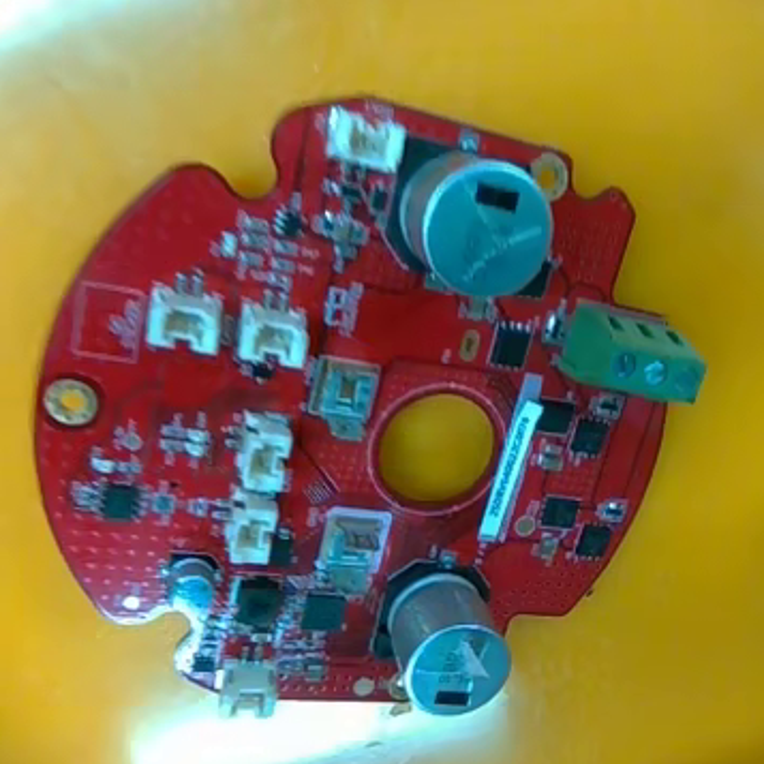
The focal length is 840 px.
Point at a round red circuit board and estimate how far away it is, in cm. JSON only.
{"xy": [159, 463], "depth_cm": 11.4}
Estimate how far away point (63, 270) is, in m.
0.116
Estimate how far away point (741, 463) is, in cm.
14.2
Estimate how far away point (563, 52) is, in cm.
11.6
